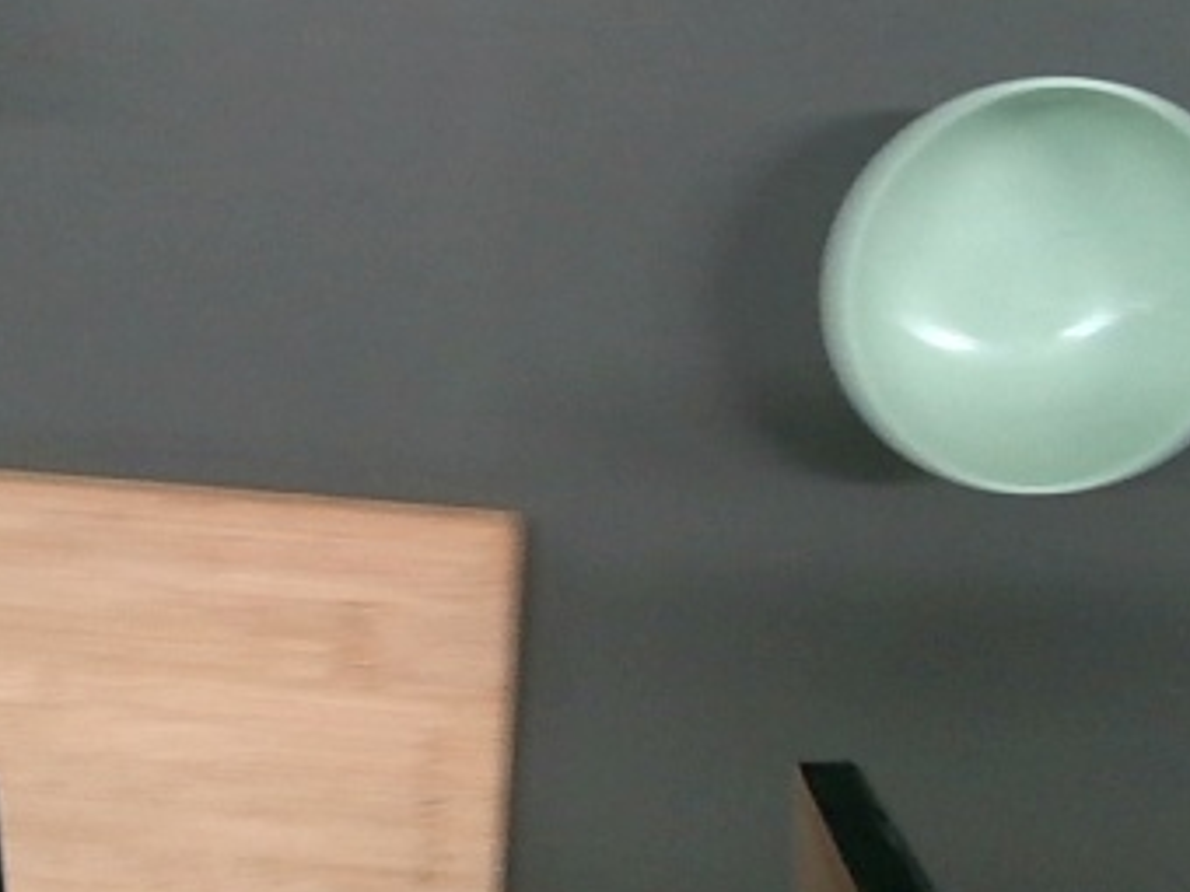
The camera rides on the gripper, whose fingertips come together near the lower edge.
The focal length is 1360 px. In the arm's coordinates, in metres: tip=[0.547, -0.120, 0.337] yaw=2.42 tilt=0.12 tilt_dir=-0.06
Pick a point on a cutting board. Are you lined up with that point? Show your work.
Cutting board: at (232, 701)
Spot straight below the gripper: (551, 355)
Gap right in the picture ≈ -0.123 m
Gap up in the picture ≈ -0.134 m
Picture right, in the arm's axes = (cos(yaw), sin(yaw)) = (cos(2.42), sin(2.42)) = (-0.751, 0.661)
Picture up, in the arm's axes = (-sin(yaw), cos(yaw)) = (-0.661, -0.751)
Move = gap right × picture right + gap up × picture up = -0.123 × (-0.751, 0.661) + (-0.134) × (-0.661, -0.751) = (0.181, 0.019) m
New position = tip + move = (0.547, -0.120) + (0.181, 0.019) = (0.728, -0.101) m
Distance to move = √(0.181² + 0.019²) = 0.182 m
Lined up (within 0.02 m)? 0.182 ≥ 0.02, so no
